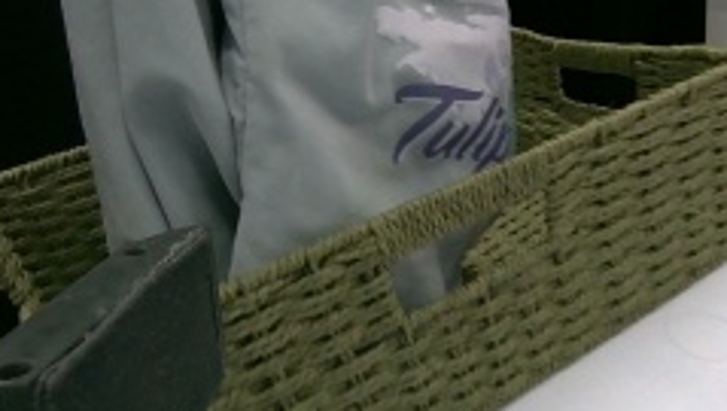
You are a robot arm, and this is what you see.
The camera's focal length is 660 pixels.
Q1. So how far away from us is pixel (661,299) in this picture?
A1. 33.7 centimeters

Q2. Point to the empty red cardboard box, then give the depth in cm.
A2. no empty red cardboard box in this image

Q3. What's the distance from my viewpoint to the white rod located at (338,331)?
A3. no white rod in this image

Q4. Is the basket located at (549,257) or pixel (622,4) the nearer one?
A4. the basket located at (549,257)

